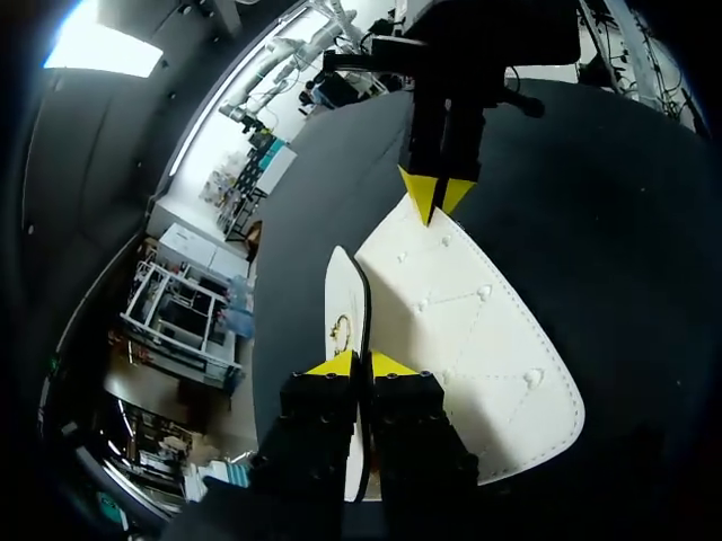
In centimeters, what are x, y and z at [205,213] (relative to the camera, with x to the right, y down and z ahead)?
(-352.1, -125.5, 451.2)

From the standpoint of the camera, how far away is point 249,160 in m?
4.283

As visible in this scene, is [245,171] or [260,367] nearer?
[260,367]

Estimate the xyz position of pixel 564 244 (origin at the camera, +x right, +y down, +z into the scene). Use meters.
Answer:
(0.147, -0.018, 0.125)

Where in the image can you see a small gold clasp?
[337, 330]

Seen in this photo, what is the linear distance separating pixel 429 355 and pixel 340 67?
0.558 ft

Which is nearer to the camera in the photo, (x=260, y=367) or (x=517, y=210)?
(x=517, y=210)

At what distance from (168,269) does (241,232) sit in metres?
1.963

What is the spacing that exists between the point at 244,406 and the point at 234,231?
3.799 metres

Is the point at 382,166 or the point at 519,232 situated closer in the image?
the point at 519,232

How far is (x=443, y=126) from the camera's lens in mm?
118

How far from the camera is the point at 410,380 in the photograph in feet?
0.274

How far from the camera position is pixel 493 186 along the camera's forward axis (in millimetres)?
196

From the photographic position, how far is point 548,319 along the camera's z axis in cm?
11.8

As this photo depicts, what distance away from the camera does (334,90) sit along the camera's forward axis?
136.75 inches

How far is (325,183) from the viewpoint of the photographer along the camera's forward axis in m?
0.576

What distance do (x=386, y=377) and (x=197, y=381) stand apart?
129.09 inches

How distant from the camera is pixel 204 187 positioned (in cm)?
427.3
